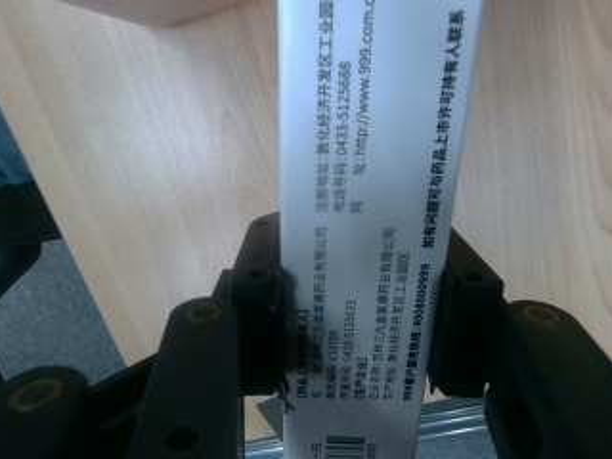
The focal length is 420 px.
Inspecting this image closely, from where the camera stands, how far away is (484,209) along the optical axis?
0.266 meters

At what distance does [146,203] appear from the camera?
26.2cm

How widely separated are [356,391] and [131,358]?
0.263 m

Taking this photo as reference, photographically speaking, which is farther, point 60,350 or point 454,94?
point 60,350

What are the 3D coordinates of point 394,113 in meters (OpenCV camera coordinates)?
(0.014, -0.019, 0.067)

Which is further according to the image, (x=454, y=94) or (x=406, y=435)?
(x=406, y=435)

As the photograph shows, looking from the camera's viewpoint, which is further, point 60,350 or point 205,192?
point 60,350

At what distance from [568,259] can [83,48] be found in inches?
12.97

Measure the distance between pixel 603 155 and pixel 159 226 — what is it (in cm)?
28.2

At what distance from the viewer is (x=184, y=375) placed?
5.7 cm

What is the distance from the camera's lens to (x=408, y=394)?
0.087 metres

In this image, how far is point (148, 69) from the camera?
0.235 m

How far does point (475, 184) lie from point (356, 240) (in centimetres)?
21.2

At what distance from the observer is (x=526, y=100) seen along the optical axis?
24.3 cm

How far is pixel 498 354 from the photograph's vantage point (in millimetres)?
73

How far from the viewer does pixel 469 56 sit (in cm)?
6.3

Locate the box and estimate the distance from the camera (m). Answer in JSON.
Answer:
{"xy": [373, 192], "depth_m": 0.072}

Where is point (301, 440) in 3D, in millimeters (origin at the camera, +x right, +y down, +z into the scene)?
(-1, 47, 91)
